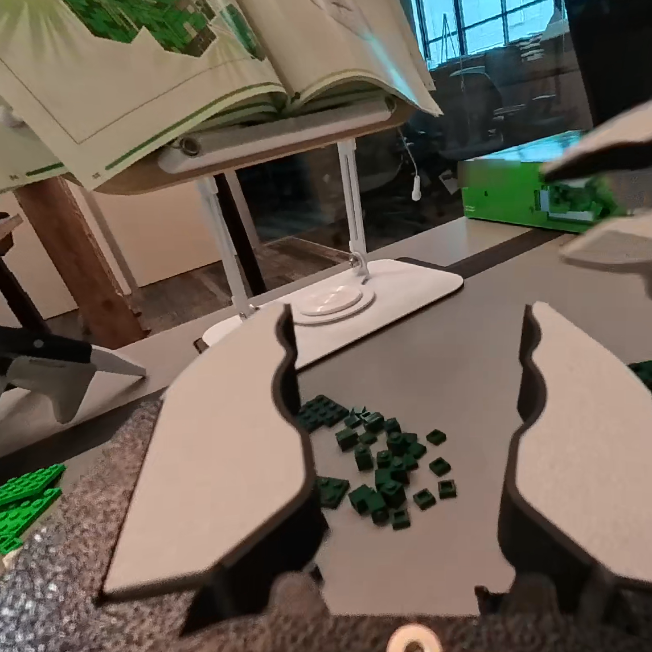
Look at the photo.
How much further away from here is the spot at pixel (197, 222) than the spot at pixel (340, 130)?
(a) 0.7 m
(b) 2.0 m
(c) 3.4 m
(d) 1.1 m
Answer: (c)
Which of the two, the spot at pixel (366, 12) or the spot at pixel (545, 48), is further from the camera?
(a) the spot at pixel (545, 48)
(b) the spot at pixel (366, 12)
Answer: (a)
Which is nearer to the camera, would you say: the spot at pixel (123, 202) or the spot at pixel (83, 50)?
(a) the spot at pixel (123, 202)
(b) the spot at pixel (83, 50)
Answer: (b)
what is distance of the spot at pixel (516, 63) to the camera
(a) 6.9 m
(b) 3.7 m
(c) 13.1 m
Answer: (b)
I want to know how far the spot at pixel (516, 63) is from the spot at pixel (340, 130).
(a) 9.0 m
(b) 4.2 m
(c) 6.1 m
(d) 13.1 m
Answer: (b)
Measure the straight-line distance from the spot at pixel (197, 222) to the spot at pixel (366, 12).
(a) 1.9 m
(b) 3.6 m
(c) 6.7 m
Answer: (b)
